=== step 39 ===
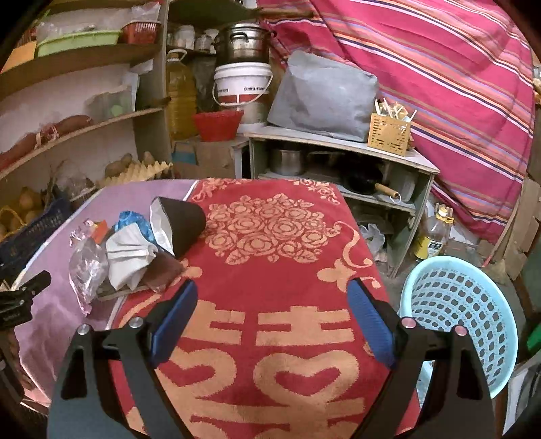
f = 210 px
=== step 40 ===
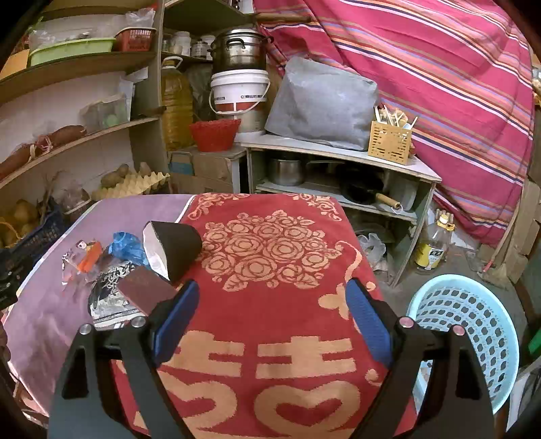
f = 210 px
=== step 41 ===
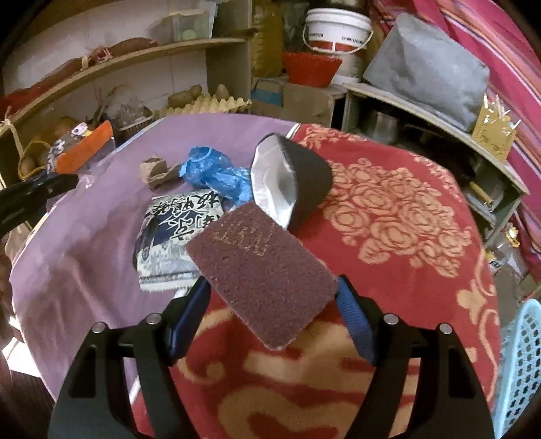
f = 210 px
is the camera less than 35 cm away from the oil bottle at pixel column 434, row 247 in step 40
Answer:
No
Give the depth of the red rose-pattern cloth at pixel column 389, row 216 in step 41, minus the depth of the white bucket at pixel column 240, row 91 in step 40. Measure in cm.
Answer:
-60.7
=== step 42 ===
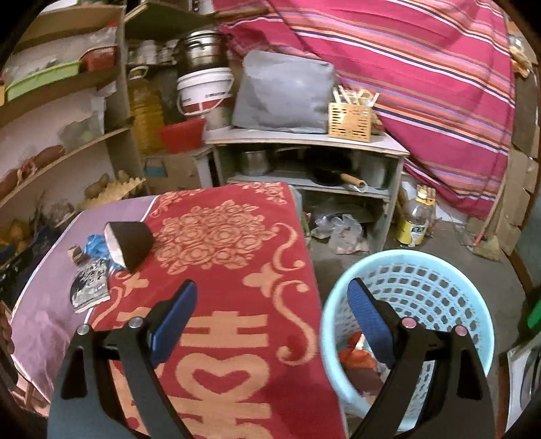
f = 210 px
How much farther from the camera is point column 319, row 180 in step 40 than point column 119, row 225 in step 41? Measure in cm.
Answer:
74.9
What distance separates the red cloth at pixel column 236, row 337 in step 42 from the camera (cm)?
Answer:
20.0
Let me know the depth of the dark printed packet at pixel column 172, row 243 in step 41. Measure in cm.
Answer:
17.4
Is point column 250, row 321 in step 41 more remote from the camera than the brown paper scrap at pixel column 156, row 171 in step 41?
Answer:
No
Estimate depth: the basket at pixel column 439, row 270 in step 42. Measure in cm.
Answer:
23.5
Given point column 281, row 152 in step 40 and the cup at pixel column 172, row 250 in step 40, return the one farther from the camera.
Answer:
point column 281, row 152 in step 40
